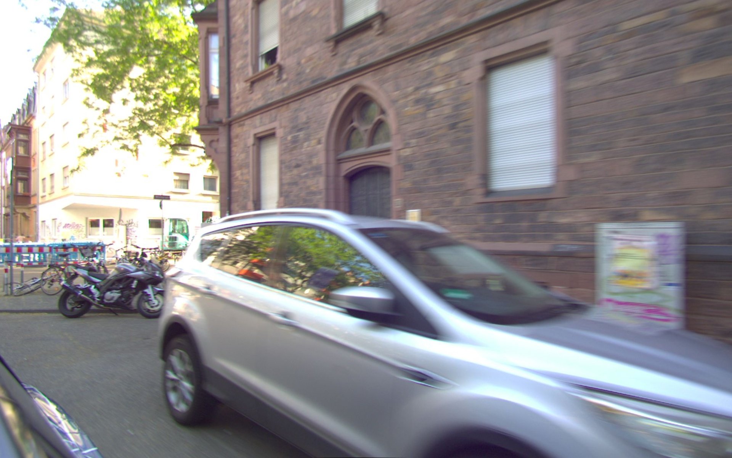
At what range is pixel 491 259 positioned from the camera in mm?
2861

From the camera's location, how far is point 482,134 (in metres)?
6.03

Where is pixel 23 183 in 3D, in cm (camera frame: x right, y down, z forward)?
(-3018, -387, 3410)

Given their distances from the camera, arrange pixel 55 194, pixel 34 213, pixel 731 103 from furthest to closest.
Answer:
pixel 34 213, pixel 55 194, pixel 731 103

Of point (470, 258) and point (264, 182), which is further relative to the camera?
point (264, 182)

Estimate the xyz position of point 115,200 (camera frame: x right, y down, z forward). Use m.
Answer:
(-15.62, -1.71, 24.23)

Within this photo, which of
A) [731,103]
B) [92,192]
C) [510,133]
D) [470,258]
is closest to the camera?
[470,258]

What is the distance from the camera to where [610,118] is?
4877 millimetres

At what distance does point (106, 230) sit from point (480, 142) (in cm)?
2696

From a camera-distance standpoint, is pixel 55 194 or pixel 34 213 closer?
pixel 55 194

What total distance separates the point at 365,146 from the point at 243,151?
13.6 ft

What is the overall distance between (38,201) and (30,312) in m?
29.9

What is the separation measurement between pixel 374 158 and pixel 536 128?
10.5 feet

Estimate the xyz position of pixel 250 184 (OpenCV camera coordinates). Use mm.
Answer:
(-2968, -1134, 10308)

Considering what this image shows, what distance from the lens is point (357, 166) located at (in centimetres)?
820

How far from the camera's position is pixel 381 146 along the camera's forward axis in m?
7.67

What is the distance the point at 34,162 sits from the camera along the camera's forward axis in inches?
1256

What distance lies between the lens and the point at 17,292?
9945 mm

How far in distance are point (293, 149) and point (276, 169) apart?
3.40 ft

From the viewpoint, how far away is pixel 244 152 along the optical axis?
10.6 m

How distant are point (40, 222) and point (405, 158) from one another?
114 feet

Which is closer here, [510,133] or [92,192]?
[510,133]

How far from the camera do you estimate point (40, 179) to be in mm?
30054
